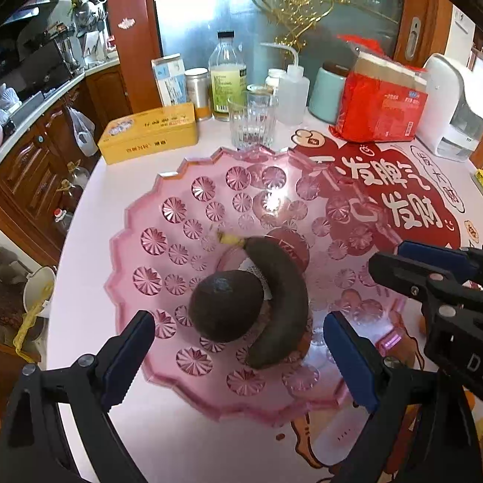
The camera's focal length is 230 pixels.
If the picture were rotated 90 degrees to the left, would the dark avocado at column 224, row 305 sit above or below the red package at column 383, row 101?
Below.
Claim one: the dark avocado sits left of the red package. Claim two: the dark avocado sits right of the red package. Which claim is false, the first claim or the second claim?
The second claim.
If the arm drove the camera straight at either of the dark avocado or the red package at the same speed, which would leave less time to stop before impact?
The dark avocado.
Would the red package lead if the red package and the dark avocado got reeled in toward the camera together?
No.
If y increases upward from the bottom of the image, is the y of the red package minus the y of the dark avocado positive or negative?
Positive.
